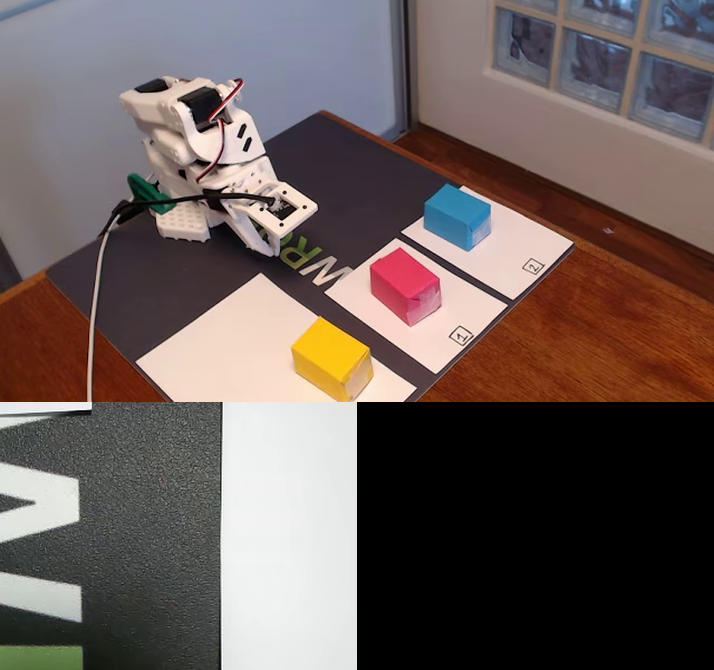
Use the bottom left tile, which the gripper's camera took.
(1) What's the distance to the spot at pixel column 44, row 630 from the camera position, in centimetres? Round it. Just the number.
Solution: 10
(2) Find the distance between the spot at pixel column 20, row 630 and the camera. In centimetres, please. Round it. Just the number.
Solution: 10
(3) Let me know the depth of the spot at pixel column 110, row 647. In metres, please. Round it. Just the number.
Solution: 0.10
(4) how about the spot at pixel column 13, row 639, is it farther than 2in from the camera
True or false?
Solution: true
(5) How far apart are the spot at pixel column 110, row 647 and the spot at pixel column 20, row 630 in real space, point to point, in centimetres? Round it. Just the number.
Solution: 2
